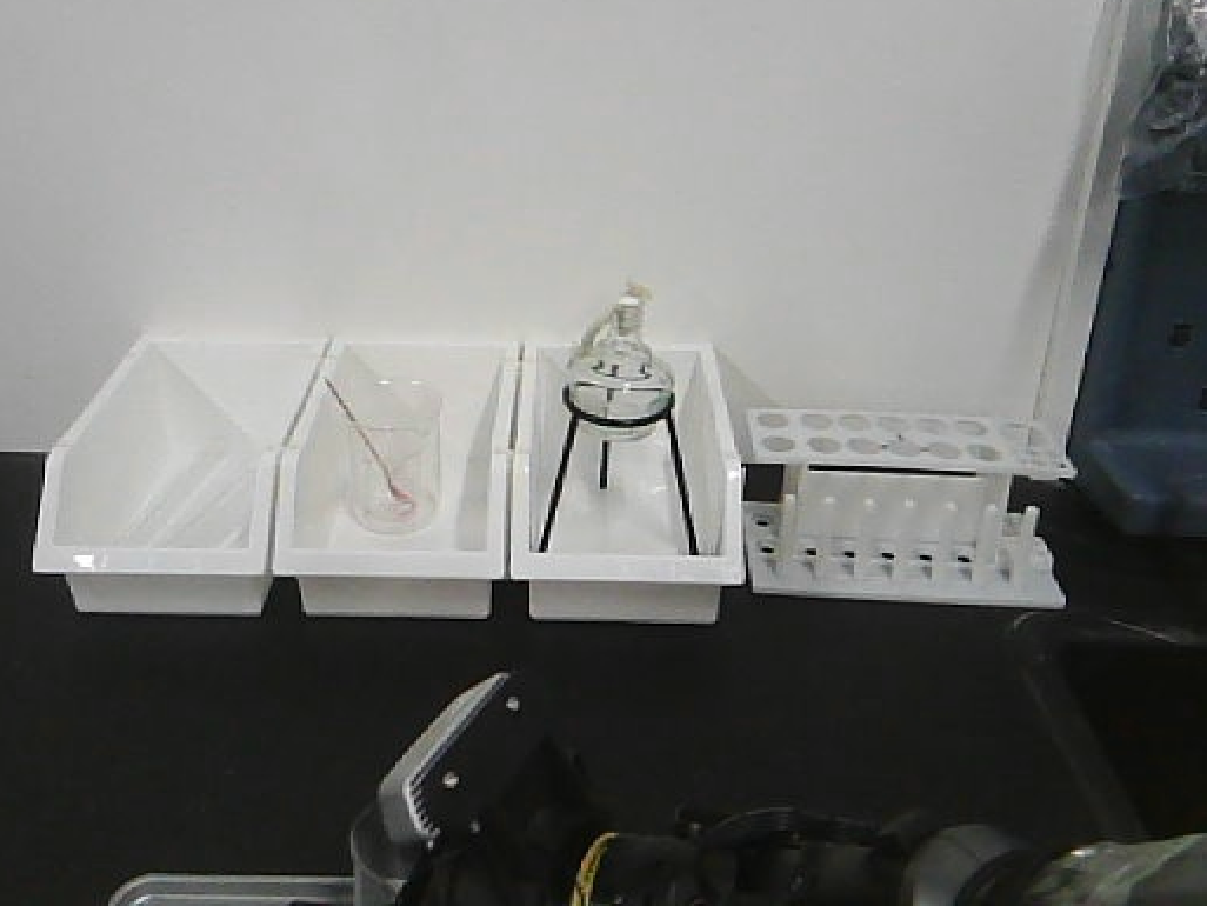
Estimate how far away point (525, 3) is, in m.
0.840
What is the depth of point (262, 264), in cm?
92.7
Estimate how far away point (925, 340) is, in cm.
94.2
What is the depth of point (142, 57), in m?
0.873
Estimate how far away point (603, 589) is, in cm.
78.2
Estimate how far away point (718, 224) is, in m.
0.900
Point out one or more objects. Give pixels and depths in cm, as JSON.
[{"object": "red stirring rod", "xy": [403, 495], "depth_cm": 92.1}, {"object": "black wire tripod stand", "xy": [667, 417], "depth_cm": 95.9}, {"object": "blue perforated crate", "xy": [1182, 427], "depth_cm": 93.0}, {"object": "glass alcohol lamp", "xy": [615, 394], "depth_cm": 83.2}, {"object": "white test tube rack", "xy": [888, 504], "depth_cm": 86.4}, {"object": "small glass beaker in bin", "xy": [398, 424], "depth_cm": 96.3}]
